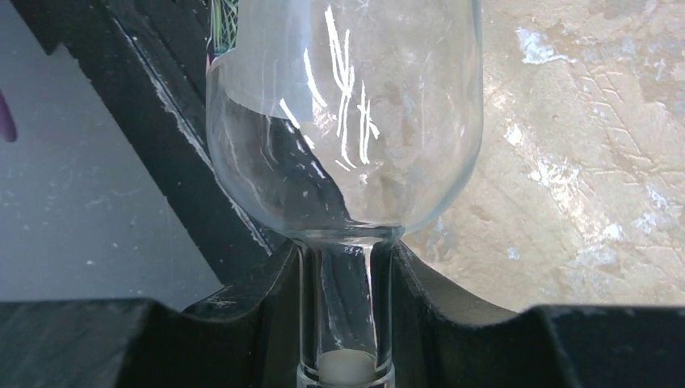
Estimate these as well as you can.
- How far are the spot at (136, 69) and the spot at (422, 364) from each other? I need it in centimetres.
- 27.1 centimetres.
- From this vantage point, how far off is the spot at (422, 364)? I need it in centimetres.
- 7.5 centimetres.
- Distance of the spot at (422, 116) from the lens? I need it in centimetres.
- 13.7 centimetres.
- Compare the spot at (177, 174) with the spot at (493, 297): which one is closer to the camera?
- The spot at (493, 297).
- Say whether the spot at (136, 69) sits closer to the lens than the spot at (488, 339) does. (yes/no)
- No.
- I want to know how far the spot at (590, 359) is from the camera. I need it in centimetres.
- 3.1 centimetres.
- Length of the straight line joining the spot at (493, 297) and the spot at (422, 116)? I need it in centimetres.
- 14.0 centimetres.
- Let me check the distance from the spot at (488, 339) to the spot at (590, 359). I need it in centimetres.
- 1.4 centimetres.
